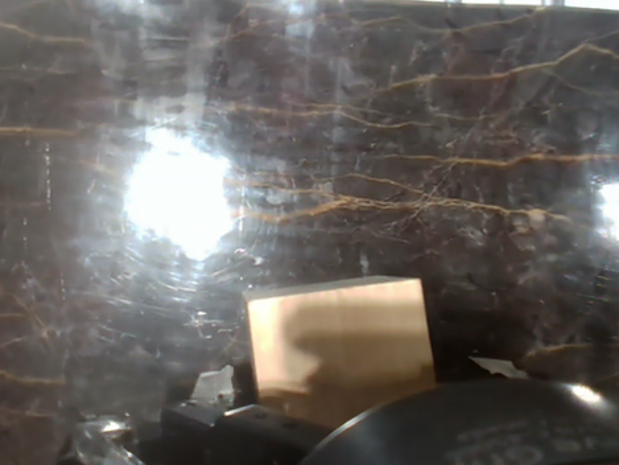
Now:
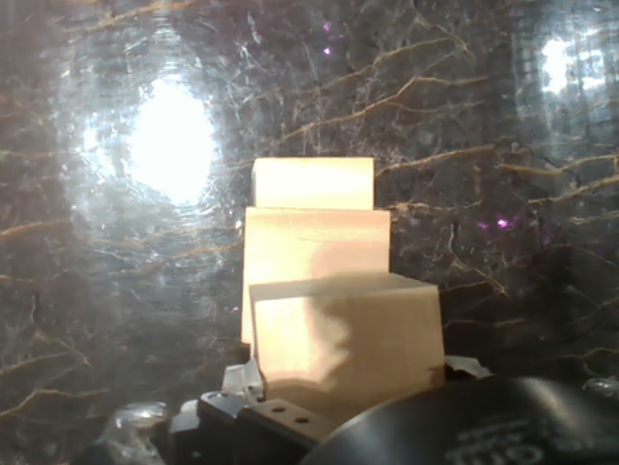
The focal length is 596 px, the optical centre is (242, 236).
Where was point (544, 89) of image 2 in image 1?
out of view
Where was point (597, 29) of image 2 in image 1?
out of view
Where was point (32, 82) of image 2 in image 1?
[47, 277]
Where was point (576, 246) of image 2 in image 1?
out of view
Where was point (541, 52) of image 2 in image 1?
out of view
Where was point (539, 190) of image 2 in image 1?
out of view
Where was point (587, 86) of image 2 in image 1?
out of view
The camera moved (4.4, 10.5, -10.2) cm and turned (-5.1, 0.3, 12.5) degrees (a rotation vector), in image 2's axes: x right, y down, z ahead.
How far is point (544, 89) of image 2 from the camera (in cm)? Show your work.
Match in image 1: out of view, so can't triangulate
Depth by eye ≈ 35.8 cm
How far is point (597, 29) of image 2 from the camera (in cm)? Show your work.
Match in image 1: out of view, so can't triangulate
Depth by eye ≈ 35.6 cm
